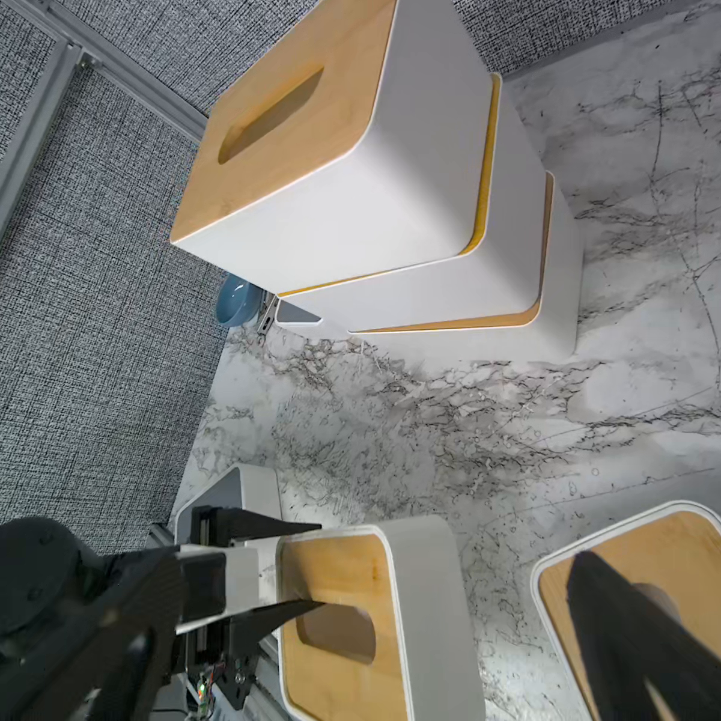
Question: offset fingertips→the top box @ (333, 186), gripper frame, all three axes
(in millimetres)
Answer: Left by 23 millimeters, up by 66 millimeters, forward by 147 millimeters

